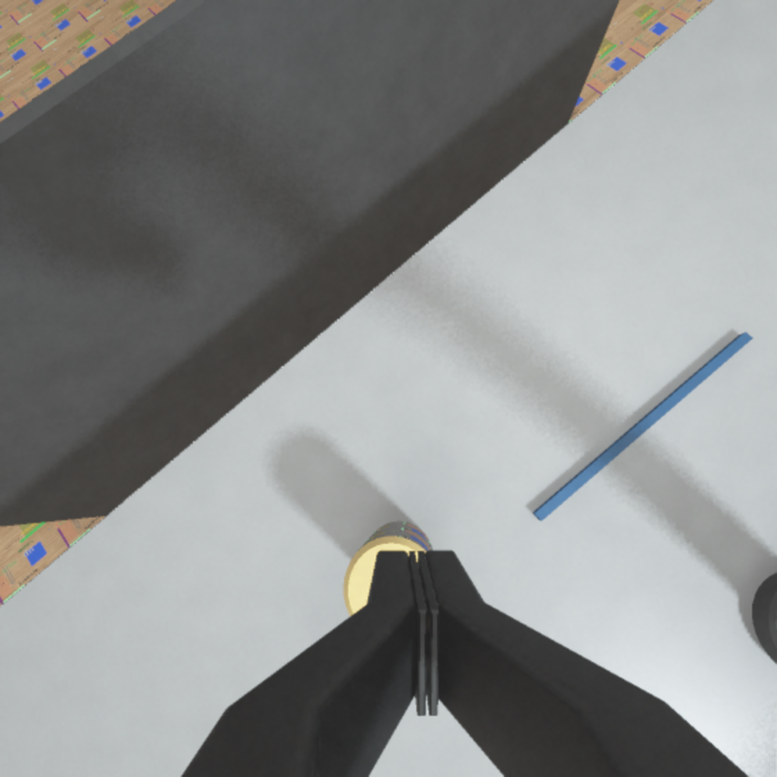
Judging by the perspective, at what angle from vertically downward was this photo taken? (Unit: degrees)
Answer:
15°
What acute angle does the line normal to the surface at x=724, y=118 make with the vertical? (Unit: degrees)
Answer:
0°
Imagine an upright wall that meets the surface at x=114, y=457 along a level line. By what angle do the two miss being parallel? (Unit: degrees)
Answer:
0°
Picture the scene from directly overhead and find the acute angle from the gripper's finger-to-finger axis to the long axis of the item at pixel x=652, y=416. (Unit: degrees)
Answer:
38°
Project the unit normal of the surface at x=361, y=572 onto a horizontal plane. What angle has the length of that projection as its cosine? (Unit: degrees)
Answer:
89°
